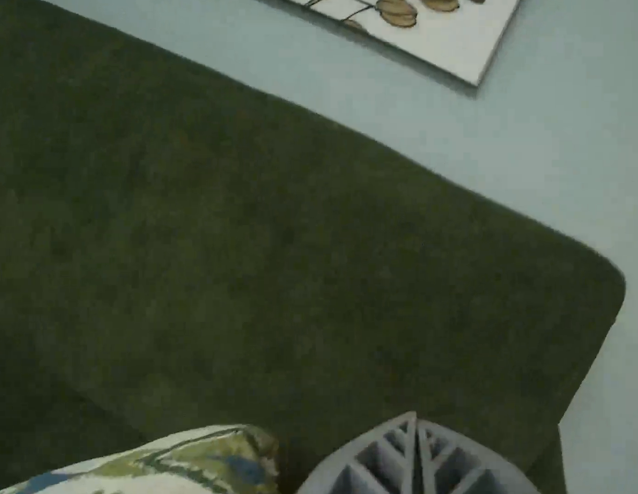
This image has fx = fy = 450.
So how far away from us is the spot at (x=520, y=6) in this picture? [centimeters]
66.3 centimeters

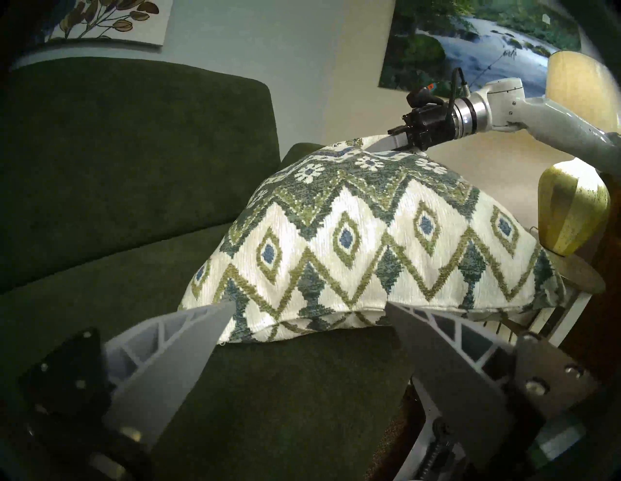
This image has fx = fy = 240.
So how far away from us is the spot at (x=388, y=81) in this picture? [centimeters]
138.1 centimeters

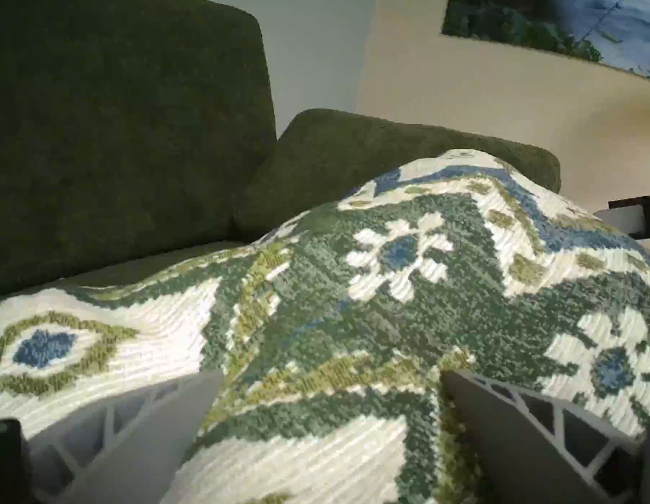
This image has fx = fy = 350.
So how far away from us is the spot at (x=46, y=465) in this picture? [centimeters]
5.5 centimeters

